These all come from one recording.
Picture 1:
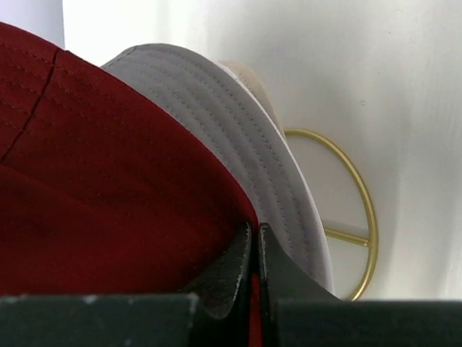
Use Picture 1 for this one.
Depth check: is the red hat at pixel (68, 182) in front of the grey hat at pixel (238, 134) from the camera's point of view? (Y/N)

Y

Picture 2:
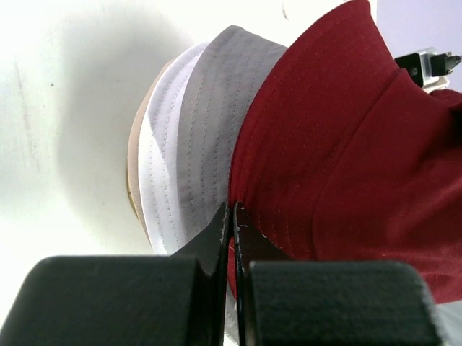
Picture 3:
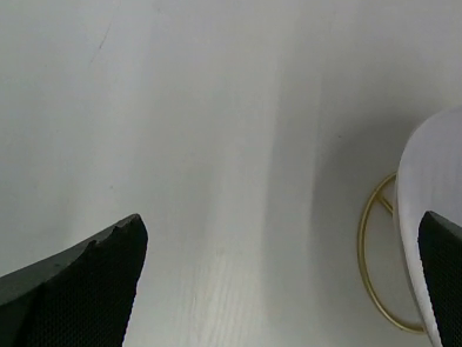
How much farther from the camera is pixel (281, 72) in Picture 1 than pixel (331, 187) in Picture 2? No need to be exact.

0.13 m

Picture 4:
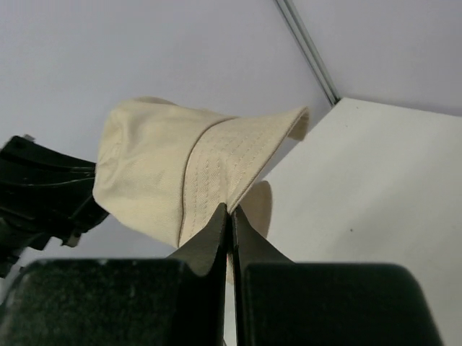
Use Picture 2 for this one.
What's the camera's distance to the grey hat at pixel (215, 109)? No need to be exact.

0.15 m

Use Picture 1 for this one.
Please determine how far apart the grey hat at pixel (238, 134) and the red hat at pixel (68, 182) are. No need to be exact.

0.07 m

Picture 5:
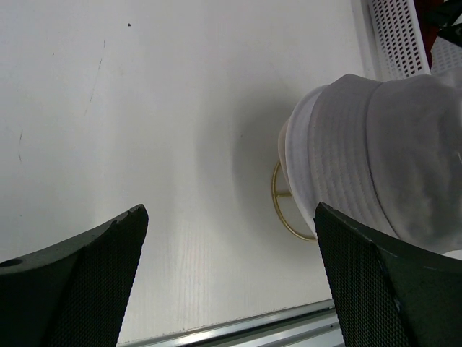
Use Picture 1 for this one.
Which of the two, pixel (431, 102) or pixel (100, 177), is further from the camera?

pixel (431, 102)

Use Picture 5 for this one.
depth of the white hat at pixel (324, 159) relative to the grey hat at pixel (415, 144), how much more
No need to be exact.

0.04 m

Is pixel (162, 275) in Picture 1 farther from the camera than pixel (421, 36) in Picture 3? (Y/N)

N

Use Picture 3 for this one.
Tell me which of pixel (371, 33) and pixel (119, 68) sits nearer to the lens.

pixel (119, 68)

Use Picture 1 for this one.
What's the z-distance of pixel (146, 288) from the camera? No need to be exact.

0.13 m

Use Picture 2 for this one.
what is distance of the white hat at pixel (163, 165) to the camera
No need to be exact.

0.15 m

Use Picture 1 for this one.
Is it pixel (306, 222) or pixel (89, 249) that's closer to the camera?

pixel (89, 249)

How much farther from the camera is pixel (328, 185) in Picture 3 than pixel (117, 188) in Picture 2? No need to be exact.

0.11 m

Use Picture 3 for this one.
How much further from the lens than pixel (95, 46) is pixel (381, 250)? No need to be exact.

0.07 m

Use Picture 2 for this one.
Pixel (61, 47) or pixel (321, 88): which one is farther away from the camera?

pixel (61, 47)

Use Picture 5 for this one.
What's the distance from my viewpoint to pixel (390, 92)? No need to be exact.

0.26 m

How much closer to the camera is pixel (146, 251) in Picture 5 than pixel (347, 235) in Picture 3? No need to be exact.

0.06 m

